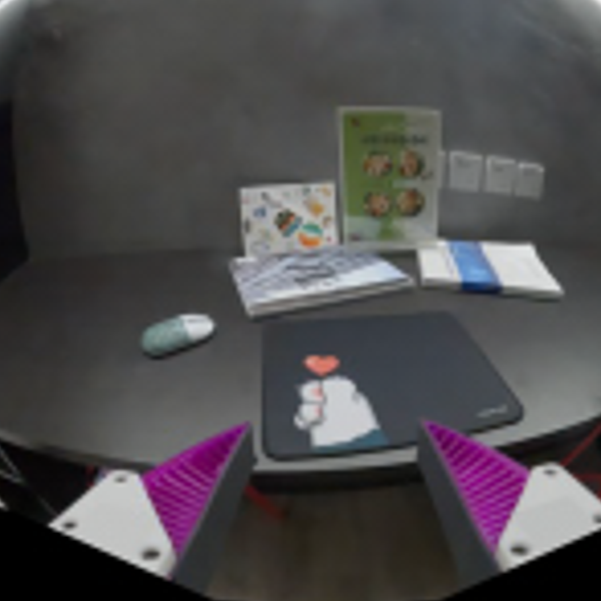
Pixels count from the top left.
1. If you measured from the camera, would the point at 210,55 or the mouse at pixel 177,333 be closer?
The mouse at pixel 177,333.
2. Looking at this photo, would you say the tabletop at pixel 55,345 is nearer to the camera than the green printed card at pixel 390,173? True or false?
True.
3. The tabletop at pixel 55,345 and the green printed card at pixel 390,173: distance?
~70.6 cm.
